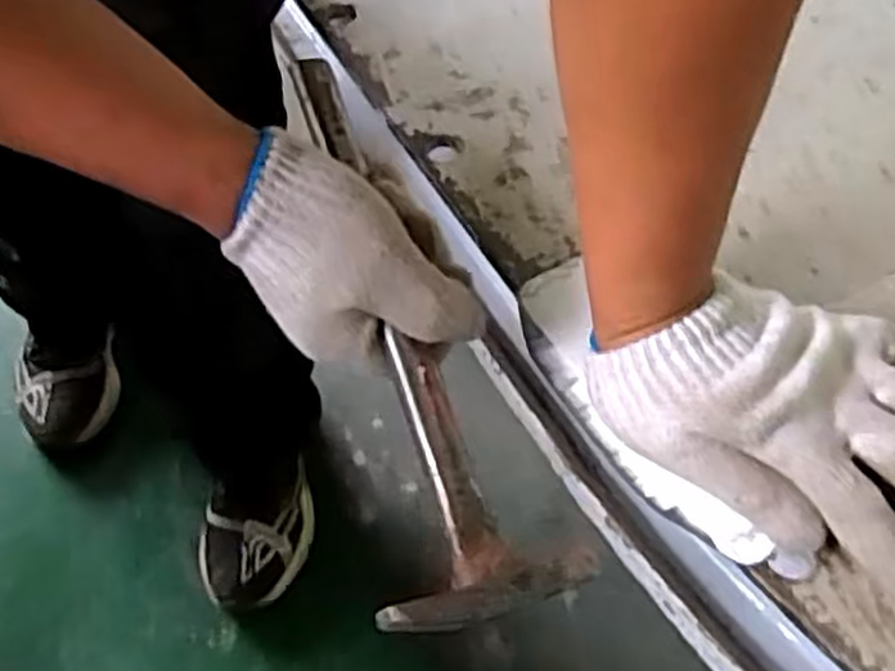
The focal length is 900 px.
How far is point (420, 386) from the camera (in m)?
0.418
